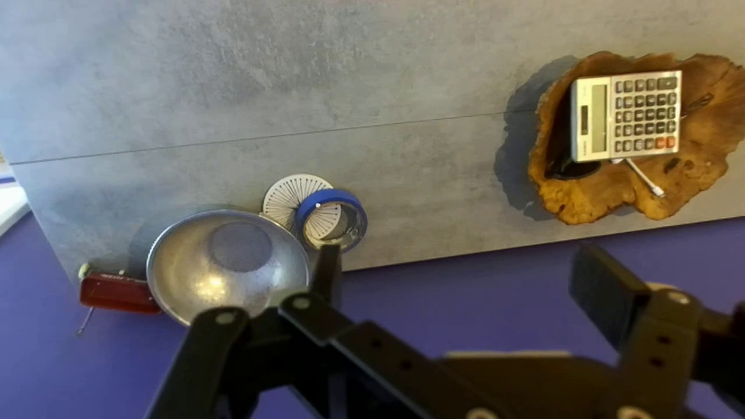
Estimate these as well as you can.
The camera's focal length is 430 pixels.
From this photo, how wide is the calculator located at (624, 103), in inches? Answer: 4.0 in
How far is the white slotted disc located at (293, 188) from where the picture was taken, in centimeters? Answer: 56.7 cm
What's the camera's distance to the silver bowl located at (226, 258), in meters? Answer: 0.599 m
